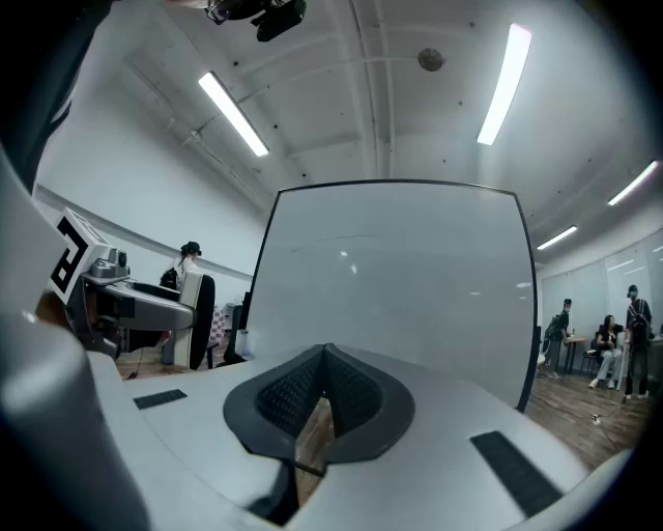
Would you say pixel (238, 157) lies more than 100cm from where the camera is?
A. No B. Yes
B. Yes
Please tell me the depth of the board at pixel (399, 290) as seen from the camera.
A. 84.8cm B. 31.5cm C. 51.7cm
C. 51.7cm
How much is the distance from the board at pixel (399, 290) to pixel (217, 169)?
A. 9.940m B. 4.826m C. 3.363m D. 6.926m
C. 3.363m
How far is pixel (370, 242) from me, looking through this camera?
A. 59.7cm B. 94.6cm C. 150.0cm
A. 59.7cm
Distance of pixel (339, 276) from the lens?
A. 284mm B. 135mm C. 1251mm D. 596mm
D. 596mm
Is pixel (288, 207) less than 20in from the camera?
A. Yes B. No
B. No
